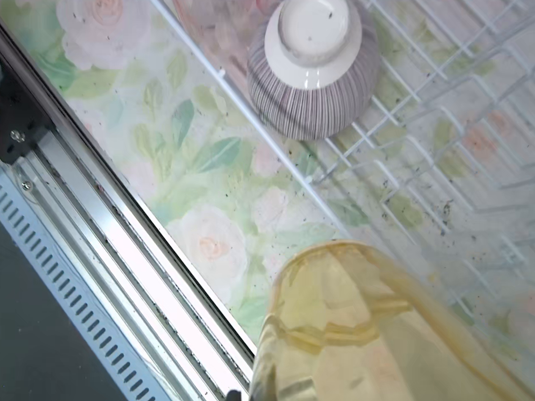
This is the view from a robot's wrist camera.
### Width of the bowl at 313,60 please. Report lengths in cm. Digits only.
9.8

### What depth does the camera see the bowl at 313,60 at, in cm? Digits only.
19.7

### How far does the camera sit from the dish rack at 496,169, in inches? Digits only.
10.0

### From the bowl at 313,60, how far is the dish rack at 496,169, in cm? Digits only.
19.5

